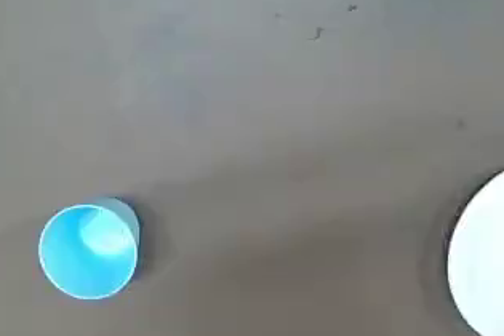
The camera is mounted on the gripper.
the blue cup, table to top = 6 cm
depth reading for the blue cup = 55 cm
